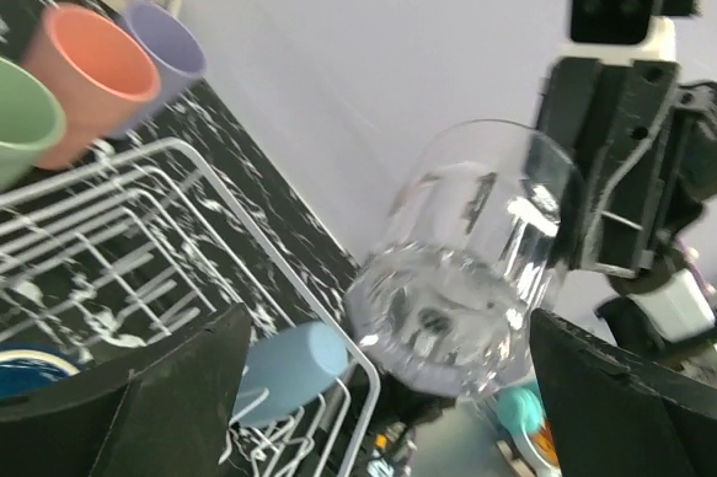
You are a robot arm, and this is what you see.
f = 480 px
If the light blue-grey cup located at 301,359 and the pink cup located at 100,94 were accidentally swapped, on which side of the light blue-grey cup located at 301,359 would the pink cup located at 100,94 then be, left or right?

right

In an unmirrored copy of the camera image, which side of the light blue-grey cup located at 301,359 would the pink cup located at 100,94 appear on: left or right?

left

